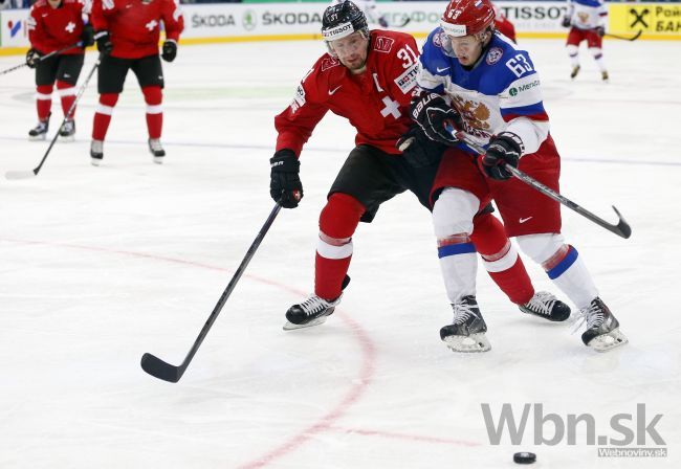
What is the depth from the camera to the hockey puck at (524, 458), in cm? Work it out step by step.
Edge pixels: (512, 457), (536, 457)
True size across the view ≈ 4.8 cm
Size in the image = 536 - 512 = 24 px
Focal length ≈ 2130 px
Distance from the camera = focal length * true size / size in the image = 2130 * 4.8 / 24 = 426.0 cm
